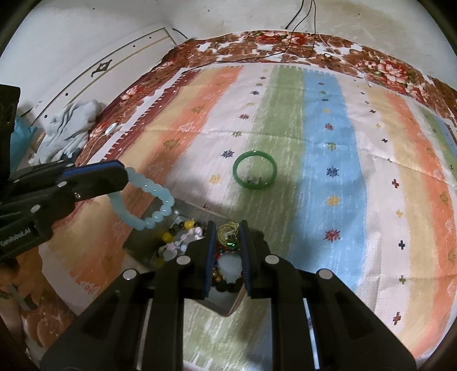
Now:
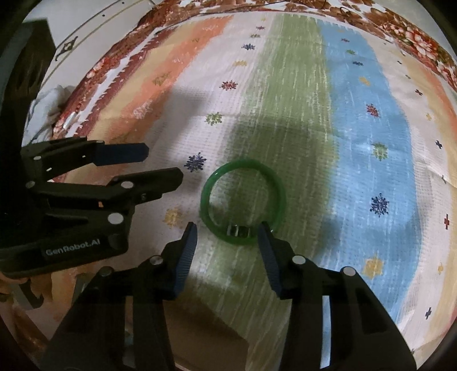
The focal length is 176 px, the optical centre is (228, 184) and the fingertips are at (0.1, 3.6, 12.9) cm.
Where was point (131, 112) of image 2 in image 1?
[177, 128]
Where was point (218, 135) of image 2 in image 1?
[240, 141]
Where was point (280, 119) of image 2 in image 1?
[273, 134]
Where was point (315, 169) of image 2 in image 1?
[291, 156]
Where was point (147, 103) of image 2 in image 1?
[189, 123]
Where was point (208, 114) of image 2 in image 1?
[233, 131]
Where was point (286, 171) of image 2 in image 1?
[277, 157]
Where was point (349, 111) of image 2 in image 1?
[313, 128]
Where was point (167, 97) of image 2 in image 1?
[205, 121]
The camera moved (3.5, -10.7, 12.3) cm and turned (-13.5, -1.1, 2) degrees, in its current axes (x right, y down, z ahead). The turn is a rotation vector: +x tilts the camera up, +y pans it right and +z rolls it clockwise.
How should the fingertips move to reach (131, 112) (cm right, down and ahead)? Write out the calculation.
Match in image 1: (177, 128)
Lens distortion: too large to triangulate
Estimated depth ≈ 23.7 cm
Right of the camera ≈ -15.7 cm
Down from the camera ≈ -11.7 cm
Offset = (right, down, depth) − fingertips = (-15.7, -11.7, 23.7) − (0.1, 3.6, 12.9) = (-15.8, -15.3, 10.8) cm
Would the fingertips close on that exact spot? no
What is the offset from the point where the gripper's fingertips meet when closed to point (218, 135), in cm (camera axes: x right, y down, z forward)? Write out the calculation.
Match in image 1: (240, 141)
Lens distortion: small
Corrected for the turn = (240, 141) rotated by (13.5, 1.1, -2) degrees = (242, 93)
Parallax in y = 93 − 135 = -42 px
Pixels from centre = 93 − 184 = -91 px
Depth = (focal length × move down − pixels from centre × move ahead) ÷ parallax = (176 × (-10.7) − (-91) × 12.3) ÷ (-42) = (-1883.2 − (-1119.3)) ÷ (-42) = -763.9 ÷ (-42) = 18.2 cm
Right of the camera ≈ -1.1 cm
Down from the camera ≈ -5.3 cm
Offset = (right, down, depth) − fingertips = (-1.1, -5.3, 18.2) − (0.1, 3.6, 12.9) = (-1.2, -8.9, 5.3) cm
Would the fingertips close on that exact spot? no
